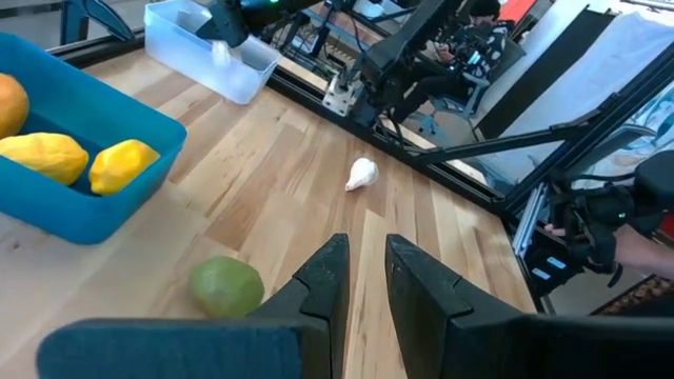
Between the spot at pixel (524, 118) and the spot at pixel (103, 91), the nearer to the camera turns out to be the spot at pixel (103, 91).
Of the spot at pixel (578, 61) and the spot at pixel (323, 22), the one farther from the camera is the spot at pixel (578, 61).
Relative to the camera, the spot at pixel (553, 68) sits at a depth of 11 ft.
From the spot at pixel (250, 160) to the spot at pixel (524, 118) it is 12 ft.
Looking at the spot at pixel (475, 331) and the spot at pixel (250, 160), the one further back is the spot at pixel (250, 160).
